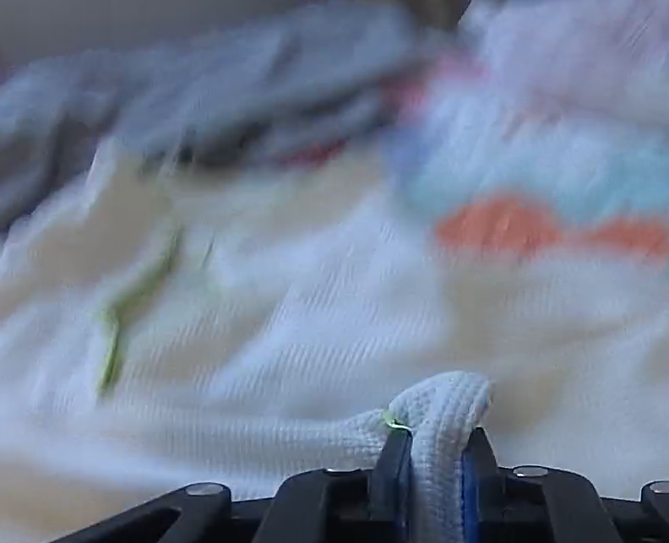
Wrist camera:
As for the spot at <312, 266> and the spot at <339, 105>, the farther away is the spot at <339, 105>.
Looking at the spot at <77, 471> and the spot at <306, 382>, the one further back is the spot at <306, 382>.
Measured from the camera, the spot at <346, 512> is nine centimetres away.
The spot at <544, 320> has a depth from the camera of twenty centimetres.
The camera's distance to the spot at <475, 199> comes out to thirty-two centimetres.
